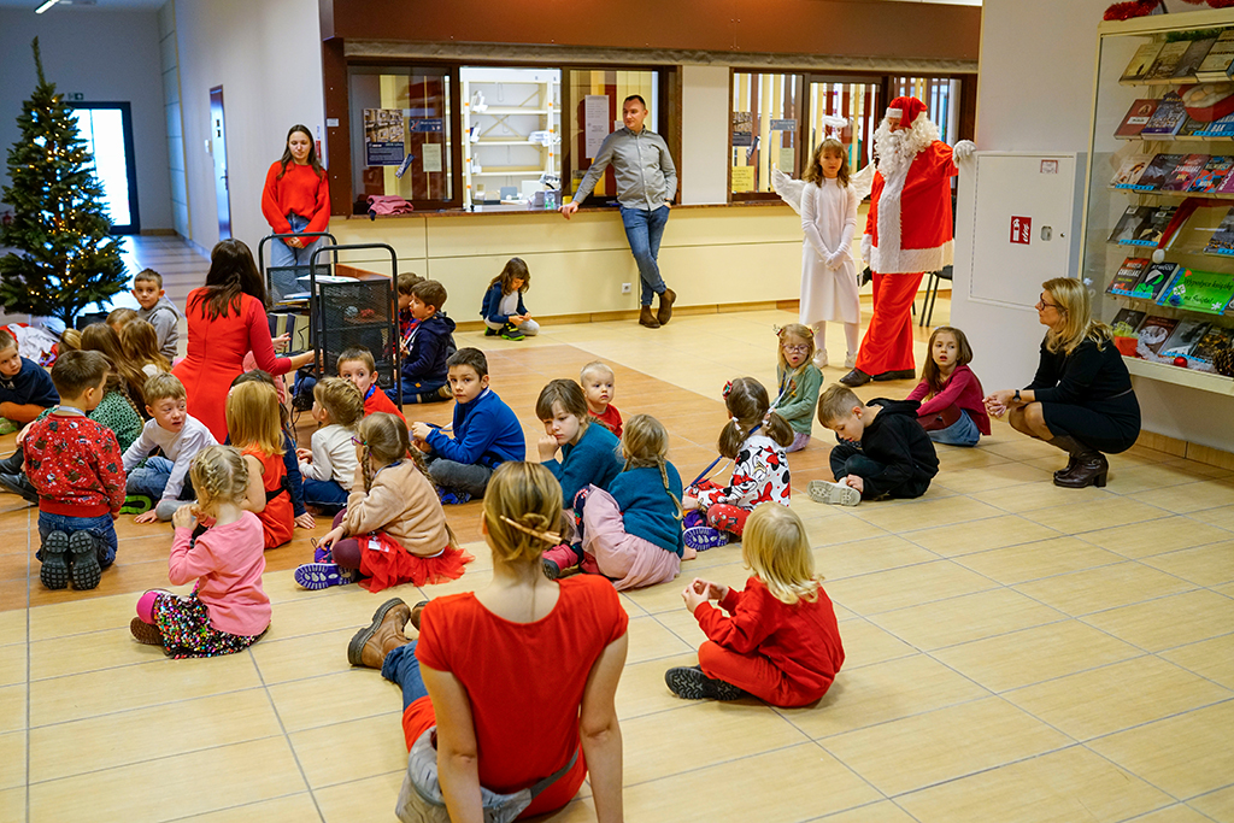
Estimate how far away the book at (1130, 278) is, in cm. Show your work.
Opposite edges: (1140, 257), (1116, 295)
Actual size ≈ 24.4 cm
Size in the image = sqrt((1140 - 1116)^2 + (295 - 257)^2) = 45 px
Focal length ≈ 1120 px
Distance = focal length * actual size / size in the image = 1120 * 24.4 / 45 = 607.3 cm
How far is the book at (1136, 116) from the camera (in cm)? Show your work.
Opposite edges: (1149, 98), (1124, 138)
Actual size ≈ 24.7 cm
Size in the image = sqrt((1149 - 1124)^2 + (138 - 98)^2) = 47 px
Distance = focal length * actual size / size in the image = 1120 * 24.7 / 47 = 588.6 cm
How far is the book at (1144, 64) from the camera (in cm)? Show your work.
Opposite edges: (1120, 82), (1164, 42)
Actual size ≈ 31.1 cm
Size in the image = sqrt((1164 - 1120)^2 + (82 - 42)^2) = 59 px
Distance = focal length * actual size / size in the image = 1120 * 31.1 / 59 = 590.4 cm
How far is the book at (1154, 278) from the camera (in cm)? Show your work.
Opposite edges: (1131, 294), (1178, 264)
Actual size ≈ 29.7 cm
Size in the image = sqrt((1178 - 1131)^2 + (294 - 264)^2) = 56 px
Distance = focal length * actual size / size in the image = 1120 * 29.7 / 56 = 594.0 cm
